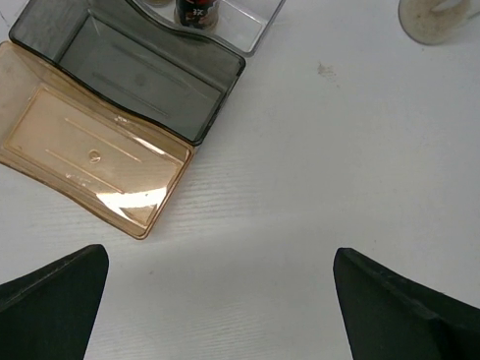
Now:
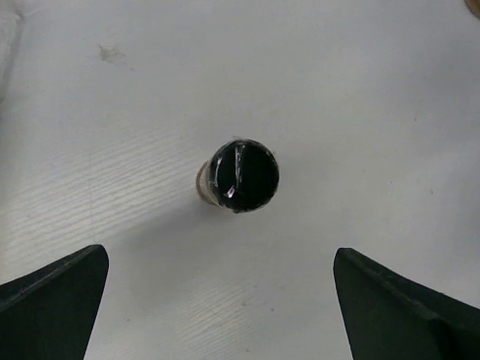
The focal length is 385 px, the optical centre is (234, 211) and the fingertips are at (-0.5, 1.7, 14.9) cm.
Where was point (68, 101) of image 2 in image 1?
[283, 96]
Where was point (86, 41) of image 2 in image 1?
[311, 56]
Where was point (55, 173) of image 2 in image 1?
[257, 148]
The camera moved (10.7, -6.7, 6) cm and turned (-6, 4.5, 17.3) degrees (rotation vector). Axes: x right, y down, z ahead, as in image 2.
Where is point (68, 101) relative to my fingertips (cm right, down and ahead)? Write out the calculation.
In image 1: (283, 96)
Lens distortion: small
Corrected for the turn = (283, 96) rotated by (6, -4.5, -17.3) degrees = (210, 46)
Shift in x = 210 - 68 = 142 px
Pixels from centre = 210 - 234 = -24 px
Depth = (focal length * move right - pixels from centre * move ahead) / shift = (385 * 10.7 - (-24) * 6) / 142 = (4119.5 - (-144)) / 142 = 4263.5 / 142 = 30.0 cm
Right of the camera ~ -13.1 cm
Down from the camera ~ -8.6 cm
From the fingertips = (right, down, depth) - fingertips = (-13.1, -8.6, 30.0) - (-0.5, 1.7, 14.9) = (-12.6, -10.3, 15.1) cm
Is that point where the fingertips would close? no
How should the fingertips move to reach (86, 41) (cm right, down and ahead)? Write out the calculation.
In image 1: (311, 56)
Lens distortion: small
Corrected for the turn = (311, 56) rotated by (6, -4.5, -17.3) degrees = (226, -3)
Shift in x = 226 - 86 = 140 px
Pixels from centre = 226 - 234 = -8 px
Depth = (focal length * move right - pixels from centre * move ahead) / shift = (385 * 10.7 - (-8) * 6) / 140 = (4119.5 - (-48)) / 140 = 4167.5 / 140 = 29.8 cm
Right of the camera ~ -11.6 cm
Down from the camera ~ -13.2 cm
From the fingertips = (right, down, depth) - fingertips = (-11.6, -13.2, 29.8) - (-0.5, 1.7, 14.9) = (-11.1, -14.9, 14.9) cm
Is that point where the fingertips would close? no
